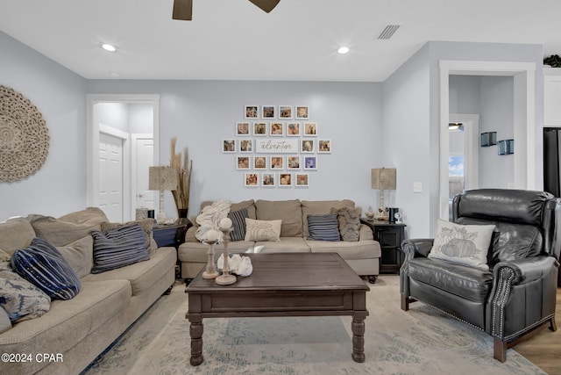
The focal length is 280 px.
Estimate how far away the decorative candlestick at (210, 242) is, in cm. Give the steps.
Opposite edges: (211, 228), (210, 279)
Real size ≈ 36.9 cm
Size in the image = √((211 - 210)² + (279 - 228)²) = 51 px
Distance = focal length × real size / size in the image = 280 × 36.9 / 51 = 202.6 cm
